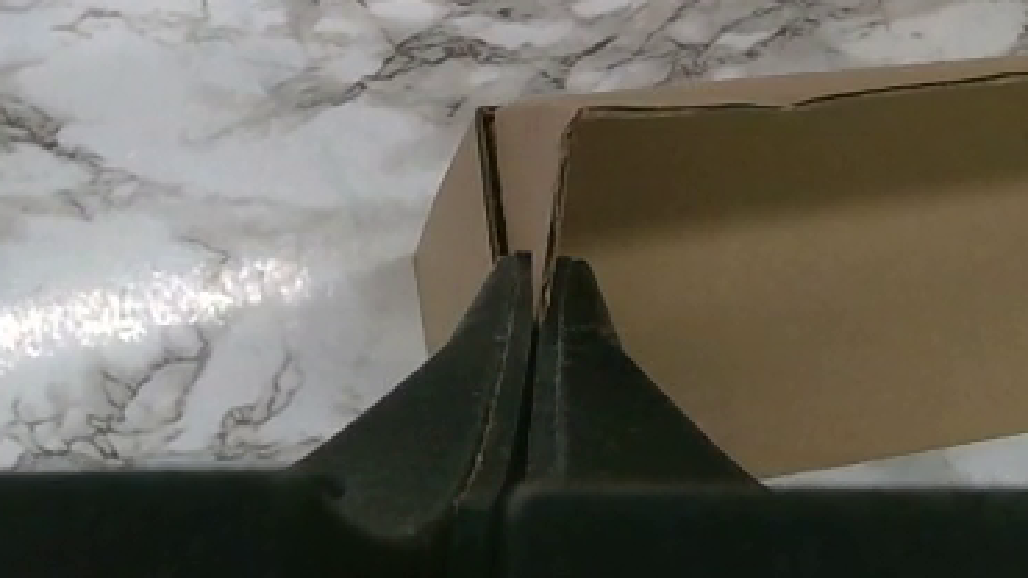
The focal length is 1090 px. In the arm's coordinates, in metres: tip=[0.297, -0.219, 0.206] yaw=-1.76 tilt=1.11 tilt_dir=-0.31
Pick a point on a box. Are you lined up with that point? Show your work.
Box: at (859, 265)
Going straight down, the gripper lands at: (429, 349)
Offset right in the picture ≈ 0.057 m
Offset up in the picture ≈ 0.007 m
Picture right, in the arm's axes = (cos(yaw), sin(yaw)) = (cos(-1.76), sin(-1.76)) = (-0.188, -0.982)
Picture up, in the arm's axes = (-sin(yaw), cos(yaw)) = (0.982, -0.188)
Move = offset right × picture right + offset up × picture up = 0.057 × (-0.188, -0.982) + 0.007 × (0.982, -0.188) = (-0.004, -0.057) m
New position = tip + move = (0.297, -0.219) + (-0.004, -0.057) = (0.293, -0.276) m
Length of the move = √((-0.004)² + (-0.057)²) = 0.057 m
Lined up (within 0.02 m)? 0.057 ≥ 0.02, so no
